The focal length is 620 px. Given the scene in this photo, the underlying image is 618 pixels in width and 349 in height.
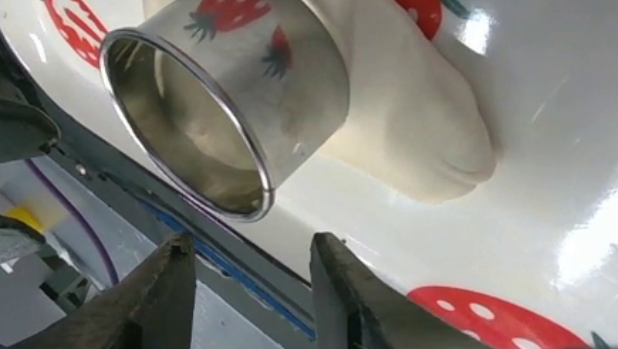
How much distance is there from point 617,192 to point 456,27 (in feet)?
0.154

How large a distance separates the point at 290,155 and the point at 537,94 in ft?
0.184

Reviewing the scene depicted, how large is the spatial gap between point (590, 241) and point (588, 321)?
0.102ft

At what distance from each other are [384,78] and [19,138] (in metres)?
0.092

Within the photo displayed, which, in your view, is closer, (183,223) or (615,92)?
(615,92)

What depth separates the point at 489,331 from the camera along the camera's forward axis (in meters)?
0.204

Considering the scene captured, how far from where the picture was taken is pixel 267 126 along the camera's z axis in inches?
5.47

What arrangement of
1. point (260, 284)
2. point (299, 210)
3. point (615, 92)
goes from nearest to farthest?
point (615, 92) < point (299, 210) < point (260, 284)

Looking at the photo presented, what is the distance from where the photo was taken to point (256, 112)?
0.136m

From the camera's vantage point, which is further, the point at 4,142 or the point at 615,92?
the point at 4,142

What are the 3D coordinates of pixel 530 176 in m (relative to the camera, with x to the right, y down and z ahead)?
(0.050, 0.000, 0.144)

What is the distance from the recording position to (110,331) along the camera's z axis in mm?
81

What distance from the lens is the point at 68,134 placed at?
0.392m

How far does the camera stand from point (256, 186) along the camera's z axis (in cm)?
17.2

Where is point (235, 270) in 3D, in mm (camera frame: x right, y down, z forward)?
(-43, 55, 352)

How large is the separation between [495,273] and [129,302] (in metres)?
0.118

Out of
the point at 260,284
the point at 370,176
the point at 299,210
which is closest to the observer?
the point at 370,176

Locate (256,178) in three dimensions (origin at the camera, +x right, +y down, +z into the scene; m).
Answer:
(-0.015, 0.001, 0.174)

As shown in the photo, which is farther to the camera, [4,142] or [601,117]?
[4,142]

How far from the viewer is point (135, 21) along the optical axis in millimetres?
220

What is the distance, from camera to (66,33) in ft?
0.895

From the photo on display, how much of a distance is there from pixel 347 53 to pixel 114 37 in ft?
0.188

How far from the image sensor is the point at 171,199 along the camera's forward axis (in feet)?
1.125
